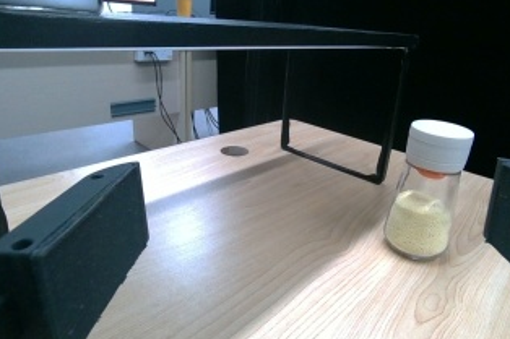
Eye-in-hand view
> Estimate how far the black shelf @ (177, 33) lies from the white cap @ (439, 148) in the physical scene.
30.6 centimetres
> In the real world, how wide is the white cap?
6.6 centimetres
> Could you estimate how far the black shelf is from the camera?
23.3 centimetres
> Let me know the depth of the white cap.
39.6 centimetres
